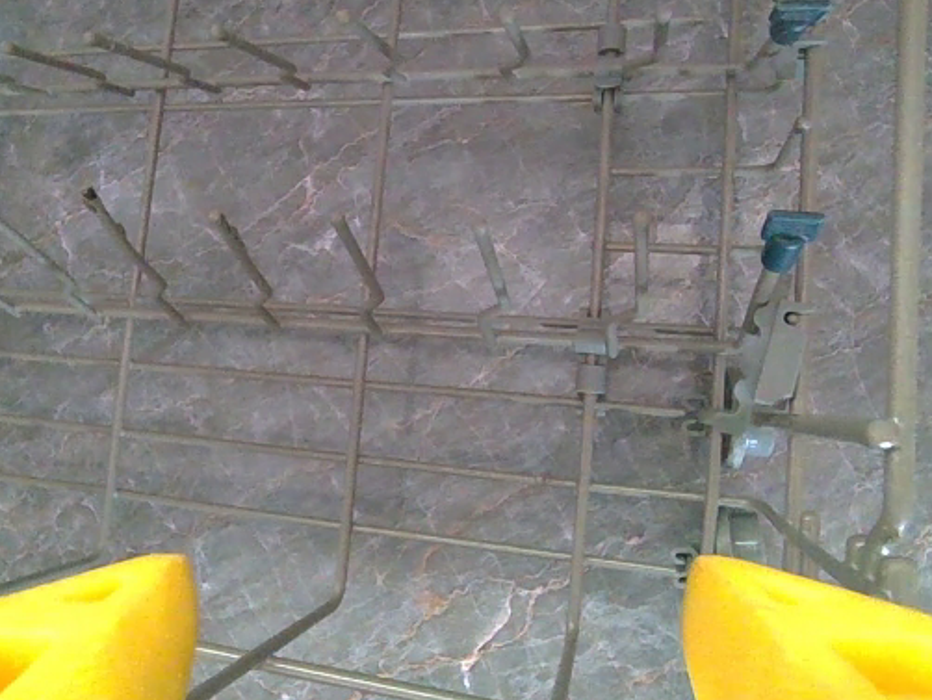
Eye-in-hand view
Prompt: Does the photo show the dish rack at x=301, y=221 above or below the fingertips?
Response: above

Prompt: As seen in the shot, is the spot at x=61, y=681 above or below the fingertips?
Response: below

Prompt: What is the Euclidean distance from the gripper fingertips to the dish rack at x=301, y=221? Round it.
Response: 10 inches

